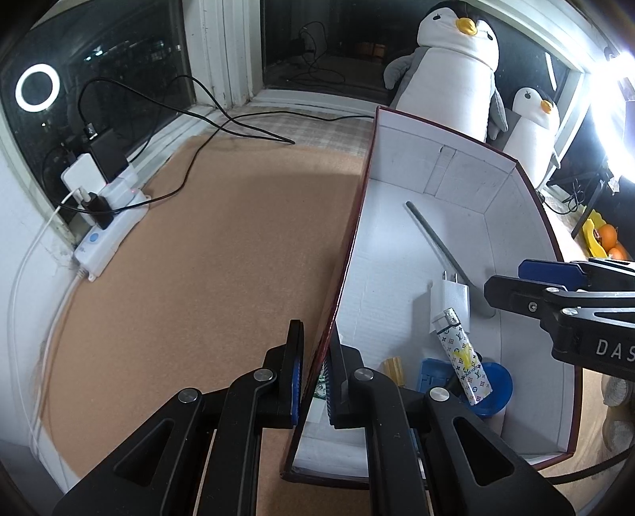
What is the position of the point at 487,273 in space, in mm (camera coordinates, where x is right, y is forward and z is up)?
(200, 237, -16)

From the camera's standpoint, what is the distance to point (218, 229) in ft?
0.82

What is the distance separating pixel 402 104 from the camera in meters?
0.31

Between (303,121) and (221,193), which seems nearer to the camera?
(221,193)

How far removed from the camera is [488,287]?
118 mm

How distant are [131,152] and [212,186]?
0.642 ft

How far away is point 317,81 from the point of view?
49.2cm

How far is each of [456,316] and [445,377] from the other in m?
0.05

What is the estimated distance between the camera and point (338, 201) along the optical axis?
27.9 cm

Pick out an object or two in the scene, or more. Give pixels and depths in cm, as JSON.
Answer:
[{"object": "power strip", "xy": [106, 234], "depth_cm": 20.8}, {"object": "white charger plug", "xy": [451, 304], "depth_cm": 19.0}, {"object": "white cardboard box", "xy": [397, 190], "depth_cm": 29.9}, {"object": "blue lid", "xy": [496, 388], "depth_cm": 14.2}, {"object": "patterned lighter", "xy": [463, 358], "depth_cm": 15.2}]

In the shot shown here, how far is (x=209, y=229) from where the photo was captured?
24.8cm

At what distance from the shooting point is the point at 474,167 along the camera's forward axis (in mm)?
243

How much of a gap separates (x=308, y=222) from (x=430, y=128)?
0.582 feet

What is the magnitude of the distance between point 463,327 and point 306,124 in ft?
1.30

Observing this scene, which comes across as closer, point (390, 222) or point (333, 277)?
point (333, 277)

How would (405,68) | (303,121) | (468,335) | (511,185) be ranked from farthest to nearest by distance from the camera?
1. (303,121)
2. (405,68)
3. (511,185)
4. (468,335)

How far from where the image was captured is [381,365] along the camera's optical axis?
0.18m

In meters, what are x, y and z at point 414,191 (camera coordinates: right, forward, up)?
(0.129, 0.302, 0.089)
